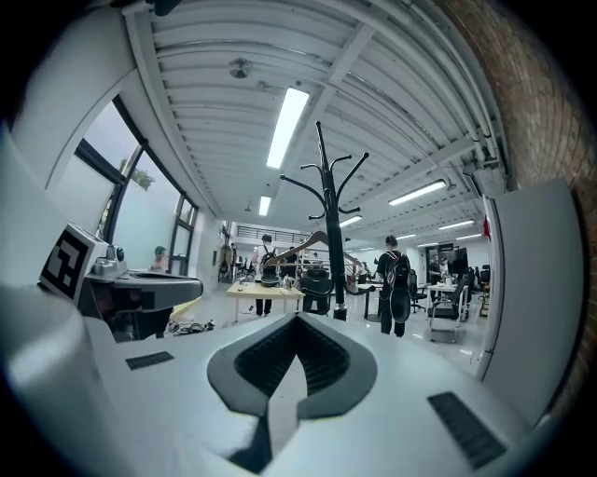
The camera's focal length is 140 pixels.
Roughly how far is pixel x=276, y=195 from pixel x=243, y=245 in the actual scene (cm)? roughly 226.6 centimetres
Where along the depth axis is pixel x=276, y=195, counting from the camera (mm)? Roughly 3045 millimetres from the viewpoint.
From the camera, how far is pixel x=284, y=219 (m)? Its depth is about 4.574 metres.
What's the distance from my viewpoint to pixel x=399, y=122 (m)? Maybe 1.272 metres.
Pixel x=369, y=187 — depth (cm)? It's about 288.6 centimetres away.
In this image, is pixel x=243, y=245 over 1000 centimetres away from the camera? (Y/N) N
